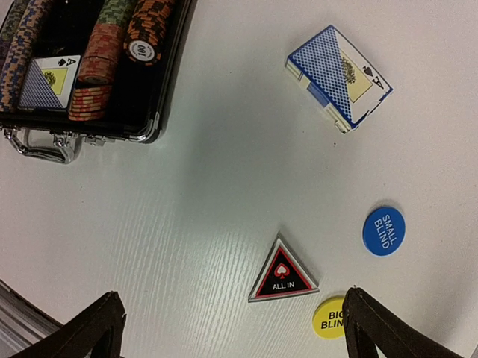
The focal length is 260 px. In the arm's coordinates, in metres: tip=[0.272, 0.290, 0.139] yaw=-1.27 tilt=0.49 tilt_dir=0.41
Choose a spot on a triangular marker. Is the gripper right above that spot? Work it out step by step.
Triangular marker: at (282, 279)
Going straight down, the gripper lands at: (240, 238)
Offset right in the picture ~ 0.040 m
Offset up in the picture ~ -0.041 m
Picture right, in the arm's axes = (cos(yaw), sin(yaw)) = (cos(-1.27), sin(-1.27)) = (0.296, -0.955)
Picture up, in the arm's axes = (-sin(yaw), cos(yaw)) = (0.955, 0.296)
Move = offset right * picture right + offset up * picture up = 0.040 * (0.296, -0.955) + (-0.041) * (0.955, 0.296) = (-0.027, -0.050) m
Goal = tip + move = (0.272, 0.290) + (-0.027, -0.050) = (0.245, 0.240) m
Length of the move = sqrt((-0.027)**2 + (-0.050)**2) = 0.057 m
Lined up (within 0.02 m)? 0.057 >= 0.02, so no
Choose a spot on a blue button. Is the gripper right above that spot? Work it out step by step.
Blue button: at (384, 227)
Going straight down, the gripper lands at: (240, 238)
Offset right in the picture ~ 0.145 m
Offset up in the picture ~ 0.004 m
Picture right, in the arm's axes = (cos(yaw), sin(yaw)) = (cos(-1.27), sin(-1.27)) = (0.296, -0.955)
Picture up, in the arm's axes = (-sin(yaw), cos(yaw)) = (0.955, 0.296)
Move = offset right * picture right + offset up * picture up = 0.145 * (0.296, -0.955) + 0.004 * (0.955, 0.296) = (0.047, -0.137) m
Goal = tip + move = (0.272, 0.290) + (0.047, -0.137) = (0.319, 0.153) m
Length of the move = sqrt(0.047**2 + (-0.137)**2) = 0.145 m
Lined up (within 0.02 m)? 0.145 >= 0.02, so no
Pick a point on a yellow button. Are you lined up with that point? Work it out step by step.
Yellow button: at (327, 322)
Going straight down, the gripper lands at: (240, 238)
Offset right in the picture ~ 0.090 m
Offset up in the picture ~ -0.095 m
Picture right, in the arm's axes = (cos(yaw), sin(yaw)) = (cos(-1.27), sin(-1.27)) = (0.296, -0.955)
Picture up, in the arm's axes = (-sin(yaw), cos(yaw)) = (0.955, 0.296)
Move = offset right * picture right + offset up * picture up = 0.090 * (0.296, -0.955) + (-0.095) * (0.955, 0.296) = (-0.064, -0.114) m
Goal = tip + move = (0.272, 0.290) + (-0.064, -0.114) = (0.208, 0.176) m
Length of the move = sqrt((-0.064)**2 + (-0.114)**2) = 0.131 m
Lined up (within 0.02 m)? 0.131 >= 0.02, so no
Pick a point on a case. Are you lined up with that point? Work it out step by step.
Case: at (137, 112)
Going straight down, the gripper lands at: (240, 238)
Offset right in the picture ~ -0.095 m
Offset up in the picture ~ 0.119 m
Picture right, in the arm's axes = (cos(yaw), sin(yaw)) = (cos(-1.27), sin(-1.27)) = (0.296, -0.955)
Picture up, in the arm's axes = (-sin(yaw), cos(yaw)) = (0.955, 0.296)
Move = offset right * picture right + offset up * picture up = -0.095 * (0.296, -0.955) + 0.119 * (0.955, 0.296) = (0.086, 0.126) m
Goal = tip + move = (0.272, 0.290) + (0.086, 0.126) = (0.358, 0.416) m
Length of the move = sqrt(0.086**2 + 0.126**2) = 0.153 m
Lined up (within 0.02 m)? 0.153 >= 0.02, so no
